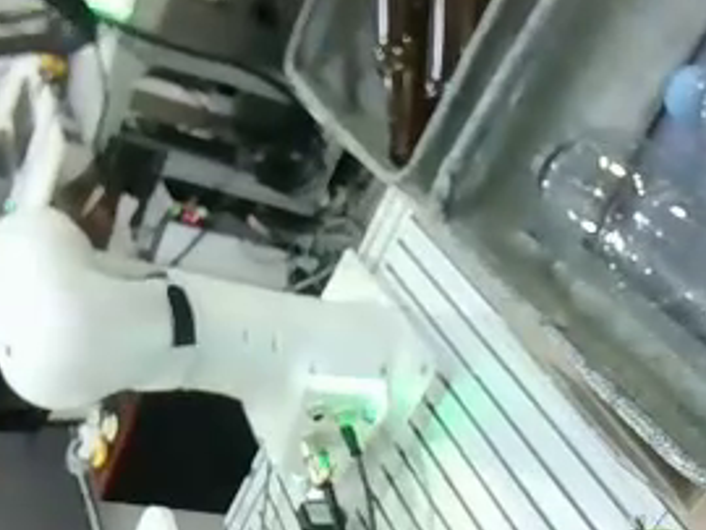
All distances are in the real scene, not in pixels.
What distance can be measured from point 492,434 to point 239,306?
27.4 cm

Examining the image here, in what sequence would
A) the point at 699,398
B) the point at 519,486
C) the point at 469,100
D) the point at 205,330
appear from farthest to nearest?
the point at 205,330, the point at 519,486, the point at 469,100, the point at 699,398

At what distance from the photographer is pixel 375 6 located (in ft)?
2.749

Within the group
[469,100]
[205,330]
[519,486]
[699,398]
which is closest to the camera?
[699,398]

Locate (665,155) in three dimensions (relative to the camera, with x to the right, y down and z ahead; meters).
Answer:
(0.177, -0.064, 0.522)

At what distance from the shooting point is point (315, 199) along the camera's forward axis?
8.732 feet

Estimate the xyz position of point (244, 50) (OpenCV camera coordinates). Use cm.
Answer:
(-30.3, -60.7, 263.9)

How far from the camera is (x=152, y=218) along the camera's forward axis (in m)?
2.761

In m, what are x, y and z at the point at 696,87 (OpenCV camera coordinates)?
(0.193, -0.102, 0.510)

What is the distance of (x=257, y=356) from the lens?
91.6 centimetres

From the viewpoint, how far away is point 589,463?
2.346 feet

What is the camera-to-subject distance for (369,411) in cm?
93.3

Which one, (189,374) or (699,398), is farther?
(189,374)

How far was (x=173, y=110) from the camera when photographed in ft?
8.675

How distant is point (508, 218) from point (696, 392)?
0.161m

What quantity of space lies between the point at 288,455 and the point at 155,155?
1719 mm

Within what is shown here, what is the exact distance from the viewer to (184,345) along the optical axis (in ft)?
2.899

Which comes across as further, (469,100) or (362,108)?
(362,108)

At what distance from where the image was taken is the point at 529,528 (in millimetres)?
753

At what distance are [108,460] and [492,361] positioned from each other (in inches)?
70.66

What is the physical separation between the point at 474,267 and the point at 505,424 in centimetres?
36.0

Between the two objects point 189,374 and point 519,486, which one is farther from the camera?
point 189,374

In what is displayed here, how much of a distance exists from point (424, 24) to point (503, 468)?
379mm
